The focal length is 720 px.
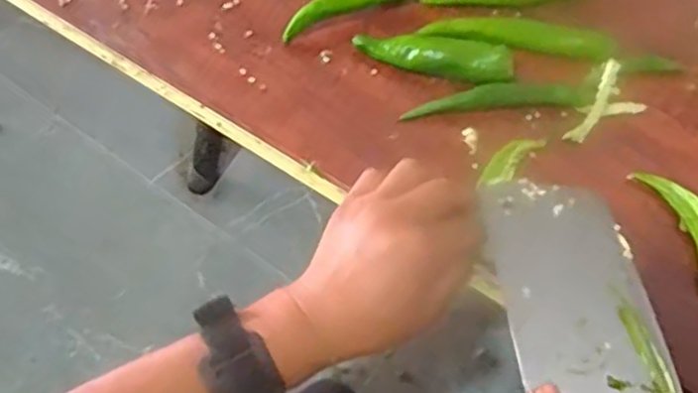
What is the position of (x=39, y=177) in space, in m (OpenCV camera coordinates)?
(-0.553, -0.034, 1.289)

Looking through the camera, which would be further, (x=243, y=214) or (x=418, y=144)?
(x=243, y=214)

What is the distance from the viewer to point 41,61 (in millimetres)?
1385

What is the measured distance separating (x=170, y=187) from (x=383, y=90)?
0.849 meters

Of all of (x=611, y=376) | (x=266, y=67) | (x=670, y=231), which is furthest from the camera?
(x=266, y=67)

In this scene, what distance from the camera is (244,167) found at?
1.298m

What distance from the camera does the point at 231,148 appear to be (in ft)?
4.292

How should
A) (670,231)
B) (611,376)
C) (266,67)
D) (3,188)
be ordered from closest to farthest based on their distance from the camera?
(611,376)
(670,231)
(266,67)
(3,188)

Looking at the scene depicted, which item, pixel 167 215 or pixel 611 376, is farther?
pixel 167 215

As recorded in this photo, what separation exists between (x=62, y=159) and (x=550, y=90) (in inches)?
40.78

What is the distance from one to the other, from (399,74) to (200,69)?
0.467ft

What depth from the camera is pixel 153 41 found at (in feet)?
1.742

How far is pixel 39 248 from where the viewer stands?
4.041 ft

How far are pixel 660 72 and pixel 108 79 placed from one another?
3.561 feet

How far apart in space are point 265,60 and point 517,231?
220mm

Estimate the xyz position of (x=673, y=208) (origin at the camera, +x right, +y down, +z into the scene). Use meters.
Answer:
(0.210, 0.008, 0.468)

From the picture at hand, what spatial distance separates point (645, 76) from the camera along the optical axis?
0.506m

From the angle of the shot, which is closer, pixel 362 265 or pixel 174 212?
pixel 362 265

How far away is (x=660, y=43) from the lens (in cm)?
53.9

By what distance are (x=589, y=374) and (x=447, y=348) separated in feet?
2.424

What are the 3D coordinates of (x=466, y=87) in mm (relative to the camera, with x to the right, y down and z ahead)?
(82, -76, 506)

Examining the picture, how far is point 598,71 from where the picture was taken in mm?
506

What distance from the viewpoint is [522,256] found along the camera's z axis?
42.8 centimetres
